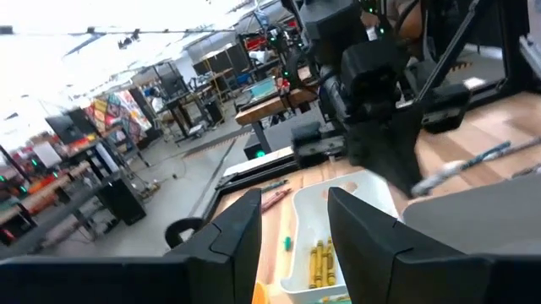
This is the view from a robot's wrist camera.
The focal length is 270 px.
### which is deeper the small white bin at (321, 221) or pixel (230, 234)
I think the small white bin at (321, 221).

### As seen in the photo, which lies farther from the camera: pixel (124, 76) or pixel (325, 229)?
That would be pixel (124, 76).

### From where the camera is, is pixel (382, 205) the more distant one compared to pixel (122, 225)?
no

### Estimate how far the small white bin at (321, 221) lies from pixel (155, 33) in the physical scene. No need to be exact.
It's about 5.6 m.

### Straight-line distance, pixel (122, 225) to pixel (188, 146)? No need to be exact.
Close to 2.2 m.

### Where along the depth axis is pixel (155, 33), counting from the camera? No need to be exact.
Around 5.0 m.

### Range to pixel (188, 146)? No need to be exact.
5.4 m.

